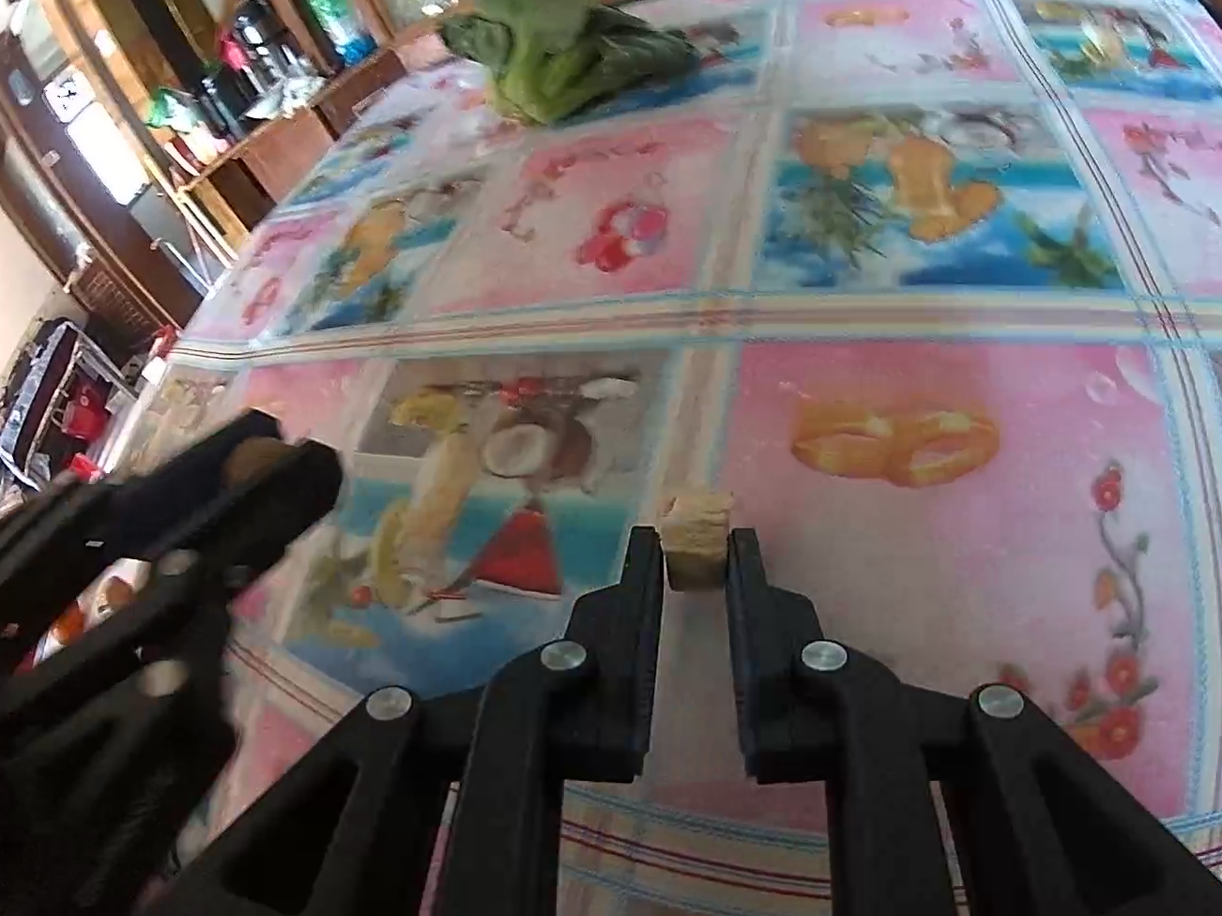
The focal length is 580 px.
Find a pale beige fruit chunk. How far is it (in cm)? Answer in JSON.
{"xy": [697, 544], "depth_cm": 11.1}
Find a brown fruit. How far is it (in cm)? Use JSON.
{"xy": [252, 455], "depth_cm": 11.4}
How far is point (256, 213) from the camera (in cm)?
155.0
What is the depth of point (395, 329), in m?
0.230
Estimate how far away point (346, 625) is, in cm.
14.9
